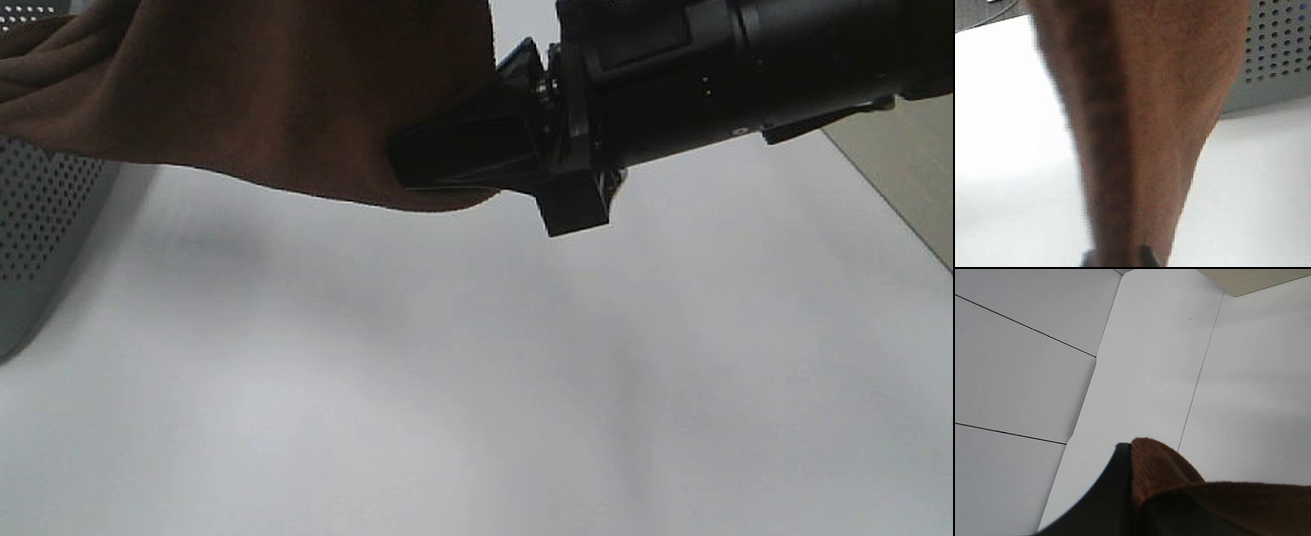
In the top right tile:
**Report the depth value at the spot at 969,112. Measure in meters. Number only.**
0.472

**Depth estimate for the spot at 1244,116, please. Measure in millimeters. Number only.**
426

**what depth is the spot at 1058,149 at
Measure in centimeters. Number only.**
43.4

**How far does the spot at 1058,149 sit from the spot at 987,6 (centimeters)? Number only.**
160.2

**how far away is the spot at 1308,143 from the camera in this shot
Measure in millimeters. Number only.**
403

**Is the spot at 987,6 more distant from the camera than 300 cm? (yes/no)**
no

